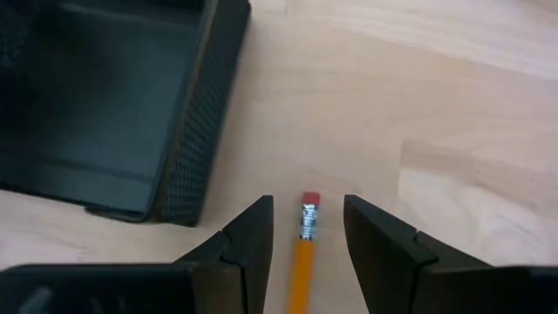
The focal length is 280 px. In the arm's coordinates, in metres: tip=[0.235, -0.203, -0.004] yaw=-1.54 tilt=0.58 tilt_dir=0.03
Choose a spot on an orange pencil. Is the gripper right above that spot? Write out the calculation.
Orange pencil: pixel (302, 255)
Where the gripper would land: (305, 207)
Offset right in the picture ≈ -0.002 m
Offset up in the picture ≈ -0.019 m
Picture right, in the arm's axes = (cos(yaw), sin(yaw)) = (cos(-1.54), sin(-1.54)) = (0.031, -1.000)
Picture up, in the arm's axes = (-sin(yaw), cos(yaw)) = (1.000, 0.031)
Move = offset right × picture right + offset up × picture up = -0.002 × (0.031, -1.000) + (-0.019) × (1.000, 0.031) = (-0.019, 0.001) m
Goal = tip + move = (0.235, -0.203) + (-0.019, 0.001) = (0.216, -0.202) m
Distance to move = √((-0.019)² + 0.001²) = 0.019 m
Lined up (within 0.02 m)? 0.019 < 0.02, so yes
